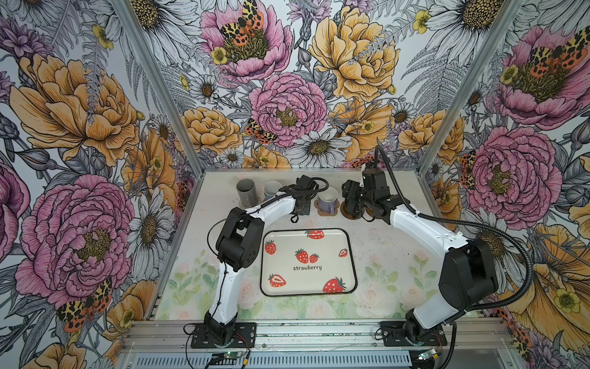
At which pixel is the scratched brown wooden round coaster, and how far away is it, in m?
(342, 206), 1.075 m
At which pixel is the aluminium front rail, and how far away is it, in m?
(493, 334), 0.771 m
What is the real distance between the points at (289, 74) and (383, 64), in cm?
36.2
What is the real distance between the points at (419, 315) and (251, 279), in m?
0.56
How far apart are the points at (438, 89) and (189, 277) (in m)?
1.24
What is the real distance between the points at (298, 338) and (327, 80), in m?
0.94
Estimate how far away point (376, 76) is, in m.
0.93
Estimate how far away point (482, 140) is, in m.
0.88
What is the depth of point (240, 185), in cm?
102.1
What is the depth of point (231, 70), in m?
0.90
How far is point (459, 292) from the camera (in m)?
0.46
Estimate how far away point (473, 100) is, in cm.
92.2
